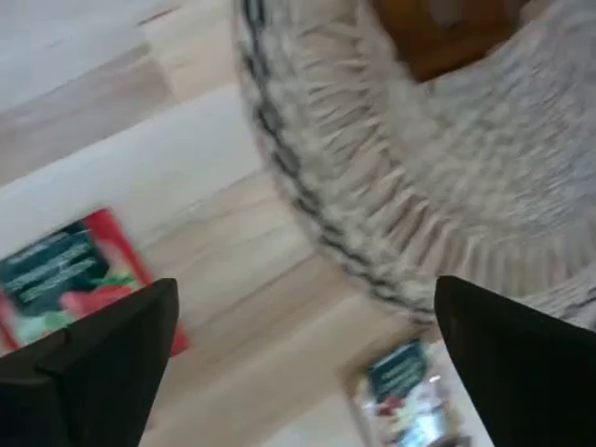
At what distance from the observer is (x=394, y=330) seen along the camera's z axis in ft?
0.806

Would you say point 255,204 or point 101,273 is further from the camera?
point 255,204

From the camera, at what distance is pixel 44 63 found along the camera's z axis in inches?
6.41

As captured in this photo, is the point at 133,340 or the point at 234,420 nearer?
the point at 133,340

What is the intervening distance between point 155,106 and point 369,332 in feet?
0.556

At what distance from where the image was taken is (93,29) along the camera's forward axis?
170mm

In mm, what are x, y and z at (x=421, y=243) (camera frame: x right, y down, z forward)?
(73, 12, 245)

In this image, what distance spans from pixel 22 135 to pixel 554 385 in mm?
194

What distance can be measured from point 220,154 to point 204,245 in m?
0.045

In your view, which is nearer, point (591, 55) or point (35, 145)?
point (35, 145)

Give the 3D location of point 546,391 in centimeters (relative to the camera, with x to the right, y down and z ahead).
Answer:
(4.3, 2.9, 7.2)

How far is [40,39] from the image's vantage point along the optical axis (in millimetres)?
162

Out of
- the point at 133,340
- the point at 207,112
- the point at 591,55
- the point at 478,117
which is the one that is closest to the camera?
the point at 133,340

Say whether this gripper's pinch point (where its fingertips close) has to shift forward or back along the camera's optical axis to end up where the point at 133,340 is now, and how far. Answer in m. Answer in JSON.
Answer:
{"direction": "back", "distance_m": 0.032}

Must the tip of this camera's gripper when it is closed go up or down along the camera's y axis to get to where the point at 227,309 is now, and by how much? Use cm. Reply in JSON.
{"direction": "down", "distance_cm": 2.4}

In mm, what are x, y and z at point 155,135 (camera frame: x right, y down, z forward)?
(-66, -41, 183)

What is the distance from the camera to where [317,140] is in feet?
0.707

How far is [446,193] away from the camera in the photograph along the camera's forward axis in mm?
248

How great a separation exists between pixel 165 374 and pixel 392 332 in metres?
0.133

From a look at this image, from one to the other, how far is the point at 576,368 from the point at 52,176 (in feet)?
0.611

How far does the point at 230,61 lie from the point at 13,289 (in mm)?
143

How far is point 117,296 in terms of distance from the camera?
0.178 metres

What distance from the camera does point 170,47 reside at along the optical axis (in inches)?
7.21

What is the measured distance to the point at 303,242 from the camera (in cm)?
21.8

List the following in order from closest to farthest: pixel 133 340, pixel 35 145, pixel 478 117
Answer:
pixel 133 340, pixel 35 145, pixel 478 117

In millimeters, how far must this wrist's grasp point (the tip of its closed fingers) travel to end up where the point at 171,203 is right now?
105

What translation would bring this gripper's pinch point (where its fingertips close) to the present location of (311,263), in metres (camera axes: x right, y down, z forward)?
(0.003, 0.002, 0.111)
